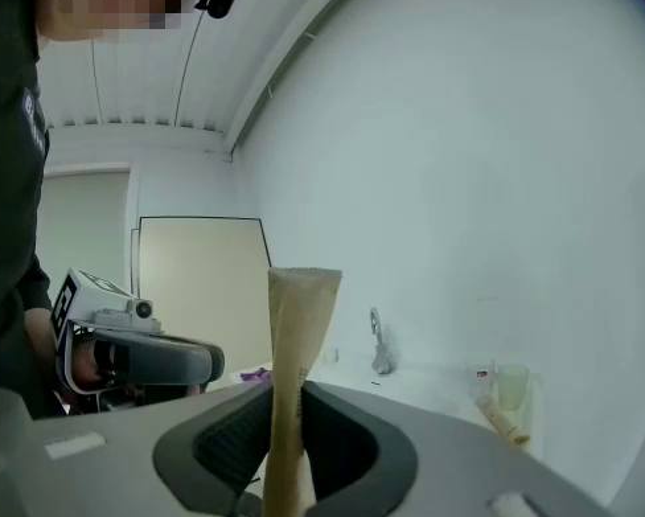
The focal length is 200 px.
Question: If I'm looking through this camera, how far away is point (302,294) (inches)? Just the number.
Answer: 4.1

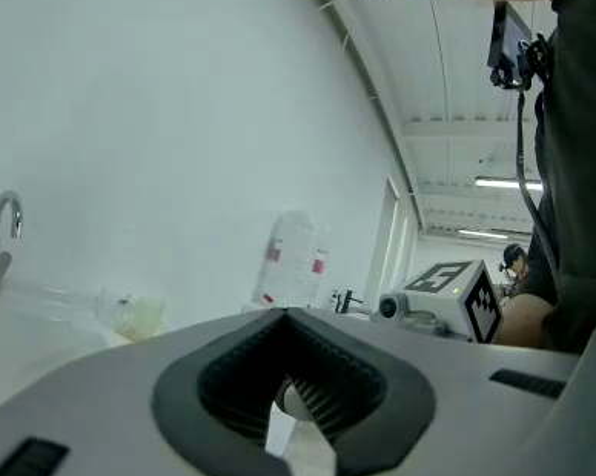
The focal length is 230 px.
Question: If I'm looking through this camera, how far away is point (358,95) (inches)? Just the number.
Answer: 68.2

